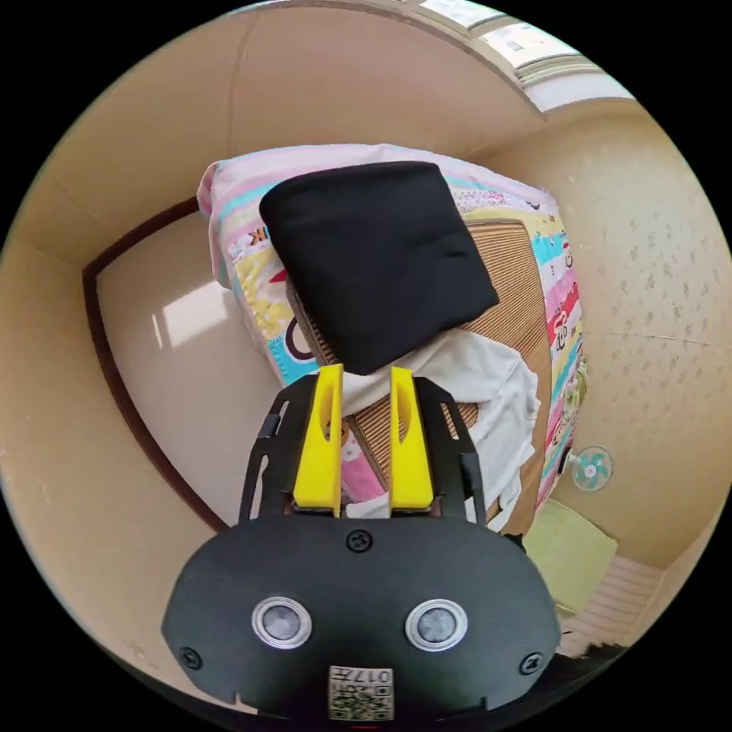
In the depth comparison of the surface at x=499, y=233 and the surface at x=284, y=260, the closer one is the surface at x=284, y=260.
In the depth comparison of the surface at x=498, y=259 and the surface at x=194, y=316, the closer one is the surface at x=498, y=259.
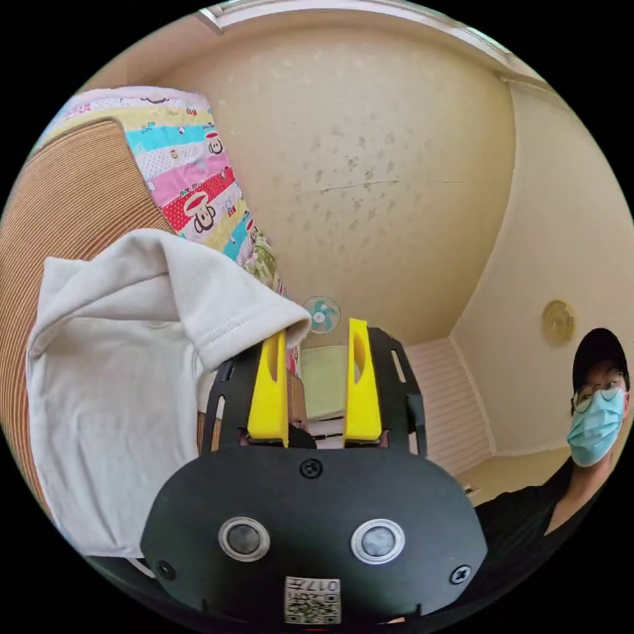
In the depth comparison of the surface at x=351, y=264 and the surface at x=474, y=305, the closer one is the surface at x=351, y=264.
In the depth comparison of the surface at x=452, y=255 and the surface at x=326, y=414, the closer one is the surface at x=452, y=255.
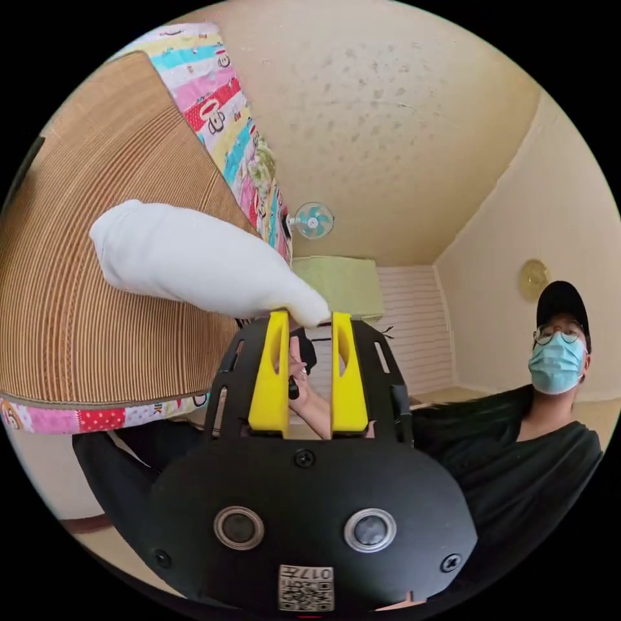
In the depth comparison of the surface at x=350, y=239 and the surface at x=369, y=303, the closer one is the surface at x=350, y=239.
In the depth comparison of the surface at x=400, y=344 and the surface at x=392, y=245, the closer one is the surface at x=392, y=245.
